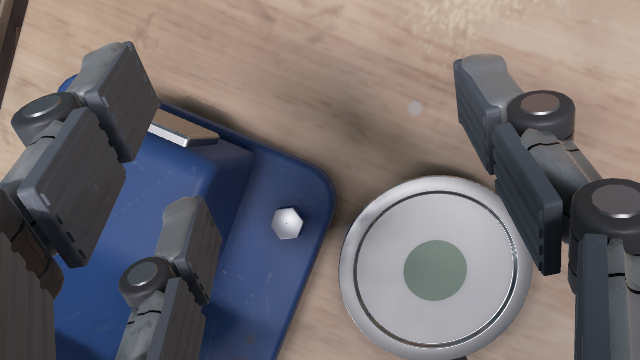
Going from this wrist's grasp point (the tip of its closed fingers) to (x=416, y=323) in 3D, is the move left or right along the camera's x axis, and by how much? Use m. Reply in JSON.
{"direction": "right", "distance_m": 0.048}

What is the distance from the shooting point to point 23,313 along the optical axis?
0.084 meters

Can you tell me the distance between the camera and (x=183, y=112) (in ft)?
0.973

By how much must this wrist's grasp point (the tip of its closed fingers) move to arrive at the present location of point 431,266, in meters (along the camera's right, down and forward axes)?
(0.054, 0.049, 0.115)

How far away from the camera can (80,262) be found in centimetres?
10.8

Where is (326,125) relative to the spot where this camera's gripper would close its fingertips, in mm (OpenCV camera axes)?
(4, -21, 137)

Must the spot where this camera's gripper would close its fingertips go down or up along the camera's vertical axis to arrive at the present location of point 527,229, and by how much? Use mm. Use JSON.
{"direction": "down", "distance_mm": 18}

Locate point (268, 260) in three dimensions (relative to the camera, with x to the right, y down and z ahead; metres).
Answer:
(-0.027, 0.042, 0.292)

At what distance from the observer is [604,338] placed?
0.080 m

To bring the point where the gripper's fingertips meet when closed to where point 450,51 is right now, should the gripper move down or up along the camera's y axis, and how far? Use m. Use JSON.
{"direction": "up", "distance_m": 0.055}

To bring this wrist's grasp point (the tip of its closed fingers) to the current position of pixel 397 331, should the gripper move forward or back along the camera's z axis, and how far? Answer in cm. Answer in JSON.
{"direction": "forward", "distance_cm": 12.1}

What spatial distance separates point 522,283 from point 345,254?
0.087 m

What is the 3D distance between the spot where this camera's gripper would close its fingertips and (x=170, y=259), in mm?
52

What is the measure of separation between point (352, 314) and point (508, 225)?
8.6 cm

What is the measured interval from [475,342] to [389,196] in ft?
0.281

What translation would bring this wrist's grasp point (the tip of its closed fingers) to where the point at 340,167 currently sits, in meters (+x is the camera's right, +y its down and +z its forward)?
(0.011, 0.001, 0.138)

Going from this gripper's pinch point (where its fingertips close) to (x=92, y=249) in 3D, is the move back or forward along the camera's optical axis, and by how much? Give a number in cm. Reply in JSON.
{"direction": "back", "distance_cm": 4.2}

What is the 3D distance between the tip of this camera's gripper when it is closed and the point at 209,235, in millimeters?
51

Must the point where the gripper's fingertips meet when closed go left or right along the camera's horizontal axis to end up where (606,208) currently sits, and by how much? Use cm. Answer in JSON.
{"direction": "right", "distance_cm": 5.1}

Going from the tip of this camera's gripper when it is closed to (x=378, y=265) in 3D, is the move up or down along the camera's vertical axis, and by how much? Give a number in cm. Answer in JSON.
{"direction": "down", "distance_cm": 4.9}
